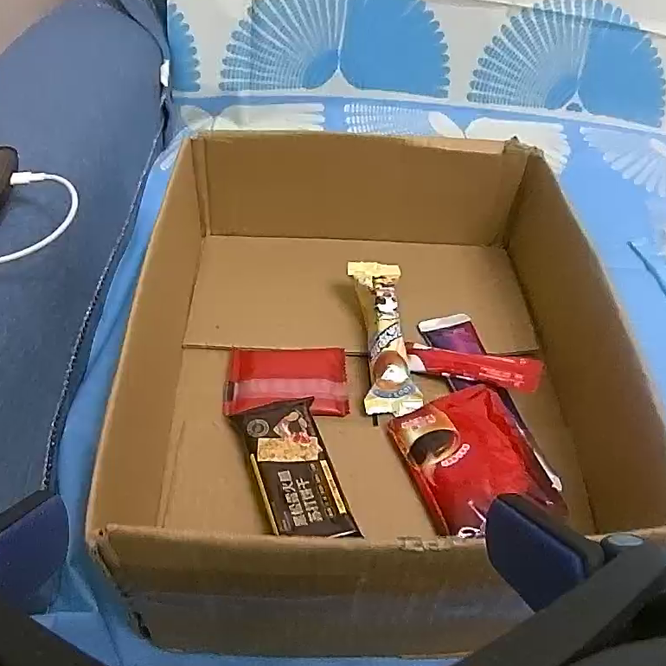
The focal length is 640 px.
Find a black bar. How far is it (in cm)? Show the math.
Pixel: (299, 470)
Opposite edges: (260, 490), (332, 462)
Span in the image = √((332 − 260)² + (490 − 462)²) = 77 px
True span ≈ 4.5 cm
Distance from the camera = focal length × true span / span in the image = 640 × 4.5 / 77 = 37.4 cm
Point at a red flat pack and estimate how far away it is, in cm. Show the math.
Pixel: (286, 381)
Opposite edges: (226, 383), (350, 381)
Span in the image = √((350 − 226)² + (383 − 381)²) = 124 px
True span ≈ 8.4 cm
Distance from the camera = focal length × true span / span in the image = 640 × 8.4 / 124 = 43.4 cm
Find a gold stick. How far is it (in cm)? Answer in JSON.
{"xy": [386, 340], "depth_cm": 43.2}
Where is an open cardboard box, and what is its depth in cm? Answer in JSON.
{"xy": [611, 318], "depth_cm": 35.2}
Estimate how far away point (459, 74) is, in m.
0.708
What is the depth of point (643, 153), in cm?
69.0
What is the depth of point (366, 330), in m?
0.474
